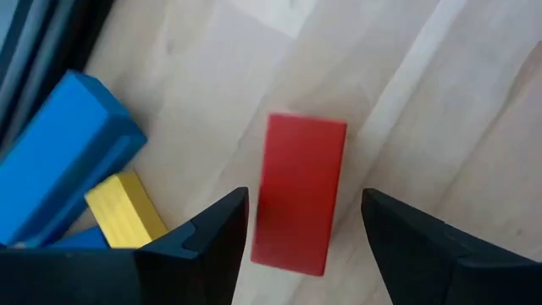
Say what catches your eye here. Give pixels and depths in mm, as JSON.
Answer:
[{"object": "blue block", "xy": [63, 152], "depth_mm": 124}, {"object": "red block", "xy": [299, 193], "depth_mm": 104}]

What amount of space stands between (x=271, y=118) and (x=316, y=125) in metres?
0.017

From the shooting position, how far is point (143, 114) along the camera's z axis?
0.148 meters

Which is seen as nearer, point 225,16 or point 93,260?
point 93,260

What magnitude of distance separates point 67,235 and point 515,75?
0.241 m

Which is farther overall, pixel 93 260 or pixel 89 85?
pixel 89 85

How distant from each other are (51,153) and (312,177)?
120mm

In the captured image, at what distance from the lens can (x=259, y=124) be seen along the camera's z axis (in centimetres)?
13.6

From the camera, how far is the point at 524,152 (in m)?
0.114

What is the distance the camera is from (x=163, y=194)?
0.148m

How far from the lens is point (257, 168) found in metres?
0.137

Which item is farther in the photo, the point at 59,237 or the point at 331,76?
the point at 59,237

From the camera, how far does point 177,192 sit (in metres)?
0.147

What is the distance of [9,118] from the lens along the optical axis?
14.4cm

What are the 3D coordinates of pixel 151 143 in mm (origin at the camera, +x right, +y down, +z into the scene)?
(-66, -6, 148)

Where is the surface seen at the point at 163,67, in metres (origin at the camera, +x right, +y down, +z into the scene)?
(-0.058, -0.046, 0.144)

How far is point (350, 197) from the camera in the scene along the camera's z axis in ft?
0.424

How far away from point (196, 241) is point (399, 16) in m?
0.124
